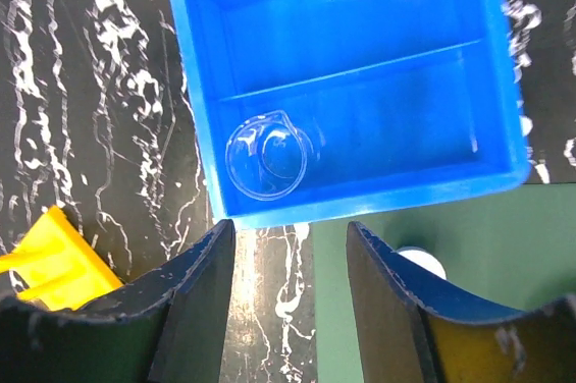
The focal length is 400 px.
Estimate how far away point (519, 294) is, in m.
0.315
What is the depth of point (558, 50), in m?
0.293
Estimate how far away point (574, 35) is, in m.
0.290
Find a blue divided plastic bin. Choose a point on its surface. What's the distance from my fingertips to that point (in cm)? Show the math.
Where the fingertips would meet: at (289, 229), depth ≈ 14.9 cm
Blue divided plastic bin: at (368, 35), depth ≈ 31.5 cm
Forward = object depth - fingertip depth = 31.5 - 14.9 = 16.6 cm
Right of the fingertips ≈ 6.0 cm
Down from the fingertips ≈ -13.2 cm
Straight-line distance = sqrt(forward^2 + right^2 + down^2) = sqrt(16.6^2 + 6.0^2 + (-13.2)^2) = 22.0 cm
